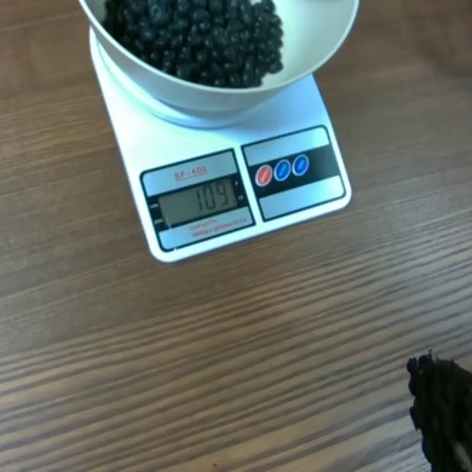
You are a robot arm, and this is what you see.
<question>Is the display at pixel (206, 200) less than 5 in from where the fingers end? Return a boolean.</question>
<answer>false</answer>
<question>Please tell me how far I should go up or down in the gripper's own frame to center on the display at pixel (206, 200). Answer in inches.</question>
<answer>down 2.2 in</answer>
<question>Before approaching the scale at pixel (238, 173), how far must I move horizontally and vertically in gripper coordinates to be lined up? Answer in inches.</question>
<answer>right 0.8 in, down 1.6 in</answer>
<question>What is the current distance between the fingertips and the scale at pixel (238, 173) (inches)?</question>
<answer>9.2 in</answer>
